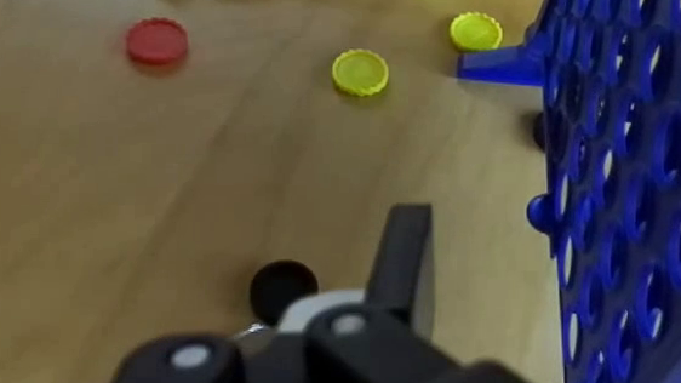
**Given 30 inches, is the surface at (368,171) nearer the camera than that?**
Yes

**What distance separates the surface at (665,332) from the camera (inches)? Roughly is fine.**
About 10 inches

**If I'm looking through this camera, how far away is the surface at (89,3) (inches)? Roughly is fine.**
About 21 inches

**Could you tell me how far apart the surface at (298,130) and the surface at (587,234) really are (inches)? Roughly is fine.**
About 8 inches

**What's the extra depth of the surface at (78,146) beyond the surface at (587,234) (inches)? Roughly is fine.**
About 5 inches

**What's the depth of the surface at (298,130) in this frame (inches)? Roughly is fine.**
About 20 inches

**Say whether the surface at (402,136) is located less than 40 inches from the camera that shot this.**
Yes

